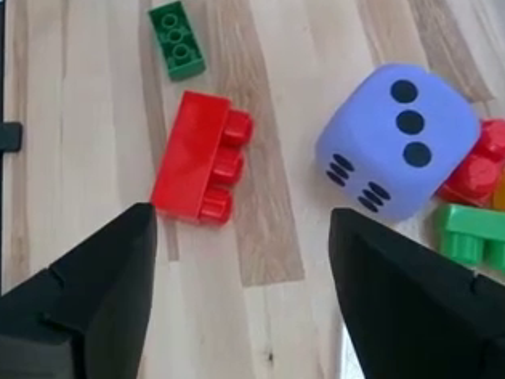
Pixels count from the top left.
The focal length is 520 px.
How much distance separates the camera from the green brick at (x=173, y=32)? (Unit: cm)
43.9 cm
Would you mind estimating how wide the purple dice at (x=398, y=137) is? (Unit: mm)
99 mm
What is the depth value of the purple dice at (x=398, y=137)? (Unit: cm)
32.5 cm
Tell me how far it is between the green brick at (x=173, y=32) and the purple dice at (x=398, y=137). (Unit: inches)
8.0 in
